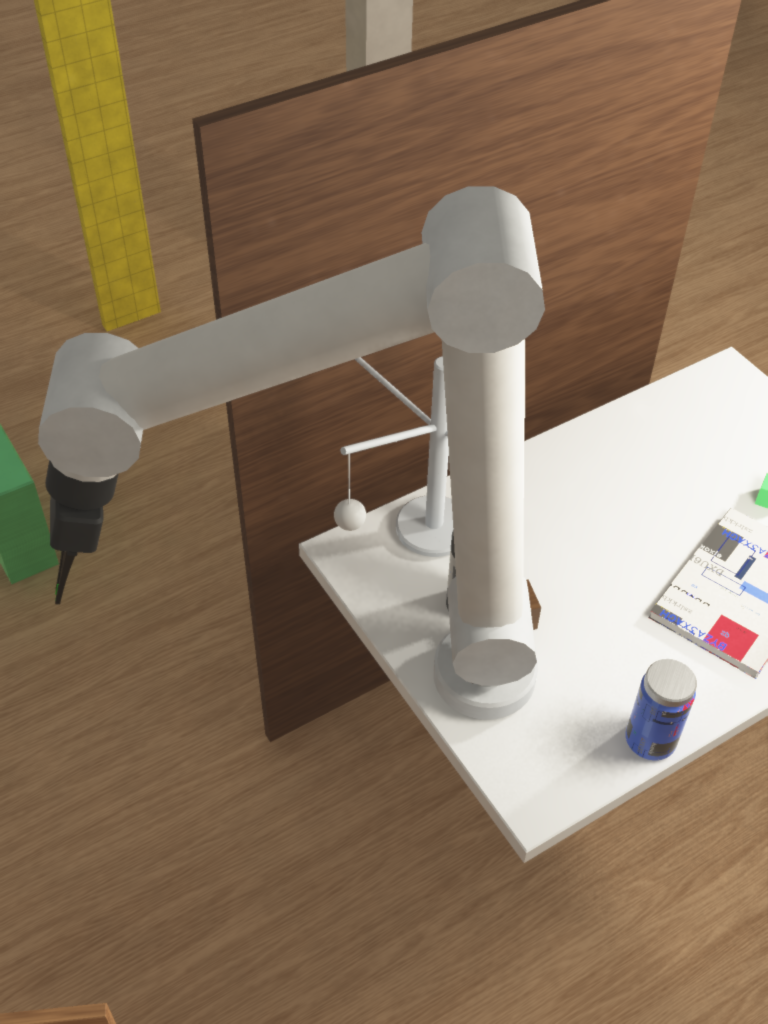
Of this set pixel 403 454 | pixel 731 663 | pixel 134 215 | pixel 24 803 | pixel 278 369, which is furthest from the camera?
pixel 134 215

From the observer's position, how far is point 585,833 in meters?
2.232

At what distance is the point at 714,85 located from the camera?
1769 mm

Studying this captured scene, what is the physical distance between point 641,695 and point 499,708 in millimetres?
178

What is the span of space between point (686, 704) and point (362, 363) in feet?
1.975

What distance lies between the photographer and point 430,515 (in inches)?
65.75

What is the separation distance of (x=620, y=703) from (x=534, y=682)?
0.115 m

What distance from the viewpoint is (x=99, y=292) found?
302.5cm

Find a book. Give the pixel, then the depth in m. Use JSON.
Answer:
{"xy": [724, 595], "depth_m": 1.616}

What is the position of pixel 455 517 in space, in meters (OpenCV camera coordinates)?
(0.076, 0.006, 1.292)

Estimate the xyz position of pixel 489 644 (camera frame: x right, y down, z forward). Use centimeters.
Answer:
(12.1, 15.2, 140.0)

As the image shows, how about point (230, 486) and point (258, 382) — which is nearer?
point (258, 382)

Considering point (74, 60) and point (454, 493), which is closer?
point (454, 493)

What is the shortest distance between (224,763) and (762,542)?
1130 mm

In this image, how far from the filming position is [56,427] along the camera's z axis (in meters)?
1.172

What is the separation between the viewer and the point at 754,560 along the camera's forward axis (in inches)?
65.20

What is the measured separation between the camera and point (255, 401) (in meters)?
1.689

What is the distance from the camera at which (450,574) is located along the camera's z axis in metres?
1.560
